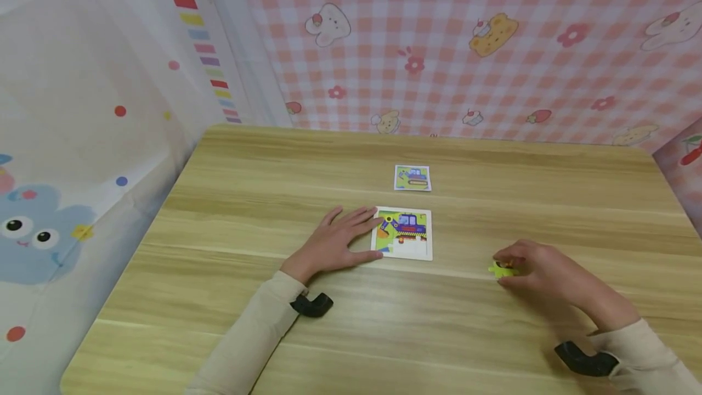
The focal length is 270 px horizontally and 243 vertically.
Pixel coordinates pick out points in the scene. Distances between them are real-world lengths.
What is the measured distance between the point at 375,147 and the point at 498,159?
271 millimetres

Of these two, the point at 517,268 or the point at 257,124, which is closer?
the point at 517,268

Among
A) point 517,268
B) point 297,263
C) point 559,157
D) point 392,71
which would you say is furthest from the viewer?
point 559,157

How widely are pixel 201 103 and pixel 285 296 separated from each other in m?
0.502

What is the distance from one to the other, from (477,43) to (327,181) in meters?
0.374

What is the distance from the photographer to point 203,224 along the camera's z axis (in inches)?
20.76

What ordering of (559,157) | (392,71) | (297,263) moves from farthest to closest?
(559,157) → (392,71) → (297,263)

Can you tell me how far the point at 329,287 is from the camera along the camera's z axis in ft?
1.492

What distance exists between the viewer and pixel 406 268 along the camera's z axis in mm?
469

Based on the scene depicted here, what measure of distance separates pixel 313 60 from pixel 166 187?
42.2 centimetres

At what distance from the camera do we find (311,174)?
0.583 metres

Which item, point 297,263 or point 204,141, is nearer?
point 297,263

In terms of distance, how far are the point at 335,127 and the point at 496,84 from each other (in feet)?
1.116

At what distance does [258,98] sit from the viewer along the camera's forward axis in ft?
1.955

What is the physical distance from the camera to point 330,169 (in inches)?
23.31

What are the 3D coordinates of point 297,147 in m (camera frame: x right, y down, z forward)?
(-0.130, -0.128, 0.627)

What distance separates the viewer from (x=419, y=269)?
1.537 feet

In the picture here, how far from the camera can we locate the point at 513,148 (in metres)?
0.616

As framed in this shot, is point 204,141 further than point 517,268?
Yes

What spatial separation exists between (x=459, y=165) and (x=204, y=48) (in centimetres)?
56.0

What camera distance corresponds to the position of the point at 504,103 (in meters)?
0.539

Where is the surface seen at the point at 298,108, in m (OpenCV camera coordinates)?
(-0.123, -0.219, 0.606)

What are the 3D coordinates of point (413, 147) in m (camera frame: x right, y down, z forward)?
(0.136, -0.127, 0.625)
